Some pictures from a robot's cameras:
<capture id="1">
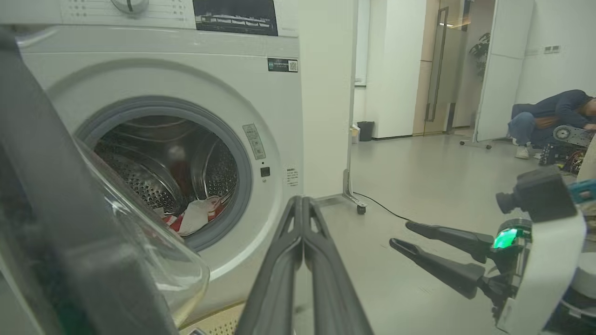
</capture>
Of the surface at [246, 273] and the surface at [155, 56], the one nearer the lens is the surface at [155, 56].
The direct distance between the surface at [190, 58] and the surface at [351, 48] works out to 38.0 inches.
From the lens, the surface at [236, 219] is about 20.1 inches away.
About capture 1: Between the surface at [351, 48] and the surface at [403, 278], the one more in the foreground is the surface at [403, 278].
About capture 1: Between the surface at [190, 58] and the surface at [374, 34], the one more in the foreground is the surface at [190, 58].
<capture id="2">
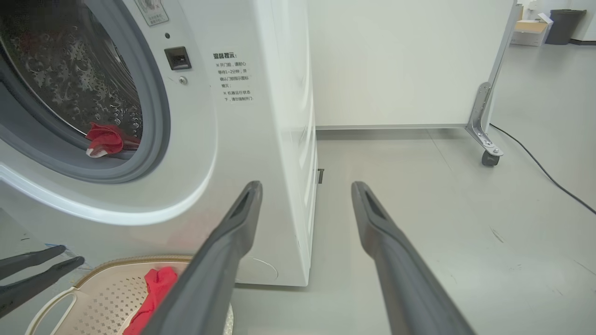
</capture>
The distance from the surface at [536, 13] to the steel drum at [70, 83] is 138.8 inches.
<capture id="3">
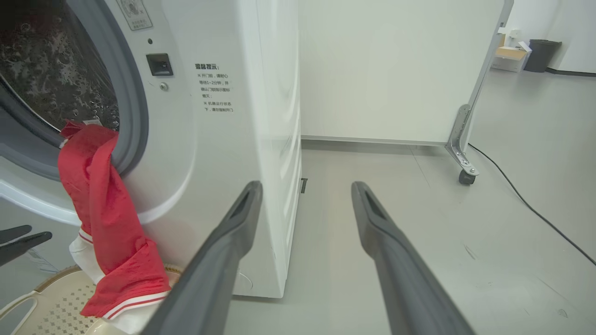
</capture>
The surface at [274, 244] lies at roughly 14.6 inches from the camera.
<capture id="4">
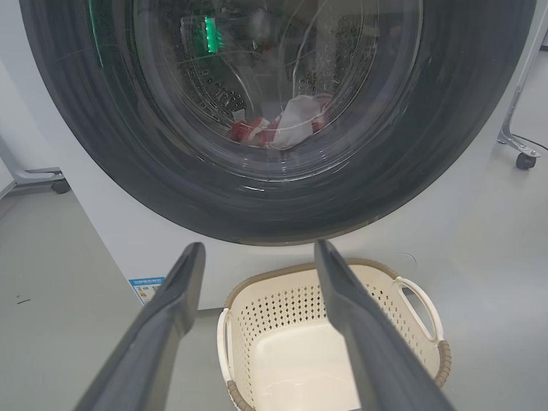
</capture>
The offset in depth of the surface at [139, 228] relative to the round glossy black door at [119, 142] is 3.8 inches.
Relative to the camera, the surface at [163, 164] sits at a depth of 12.8 inches.
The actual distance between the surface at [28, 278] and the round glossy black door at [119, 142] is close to 25.4 inches.
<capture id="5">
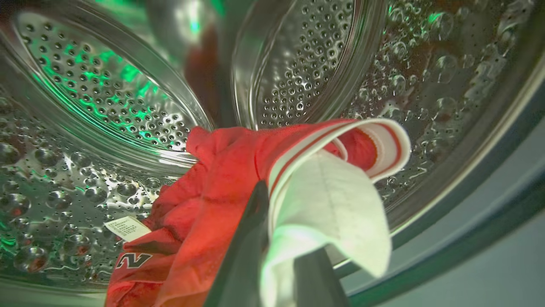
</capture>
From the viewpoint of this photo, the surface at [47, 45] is 9.2 inches away.
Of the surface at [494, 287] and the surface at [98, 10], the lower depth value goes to the surface at [494, 287].
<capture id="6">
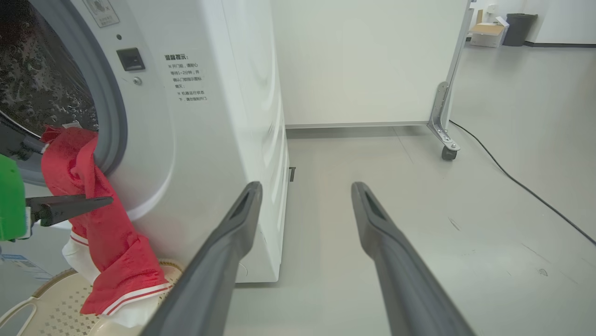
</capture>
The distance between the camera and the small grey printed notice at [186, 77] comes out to 8.7 inches.
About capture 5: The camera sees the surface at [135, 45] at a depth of 10.3 inches.
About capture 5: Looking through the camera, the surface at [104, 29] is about 9.5 inches away.
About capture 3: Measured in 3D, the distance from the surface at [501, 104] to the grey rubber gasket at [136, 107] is 77.6 inches.
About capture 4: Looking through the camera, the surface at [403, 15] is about 11.7 inches away.
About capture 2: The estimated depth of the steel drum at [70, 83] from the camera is 18.4 inches.
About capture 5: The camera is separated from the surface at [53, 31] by 8.9 inches.
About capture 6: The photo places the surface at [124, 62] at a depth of 8.9 inches.
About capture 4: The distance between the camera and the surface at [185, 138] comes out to 13.6 inches.
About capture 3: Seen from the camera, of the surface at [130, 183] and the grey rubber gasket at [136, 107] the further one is the surface at [130, 183].
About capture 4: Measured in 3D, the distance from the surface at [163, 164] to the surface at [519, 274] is 29.5 inches.
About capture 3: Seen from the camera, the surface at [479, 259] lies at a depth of 22.2 inches.
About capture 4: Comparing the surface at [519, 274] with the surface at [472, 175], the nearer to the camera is the surface at [472, 175].
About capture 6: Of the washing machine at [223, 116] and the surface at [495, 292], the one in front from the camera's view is the washing machine at [223, 116].
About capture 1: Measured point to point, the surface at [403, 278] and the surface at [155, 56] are 37.8 inches apart.
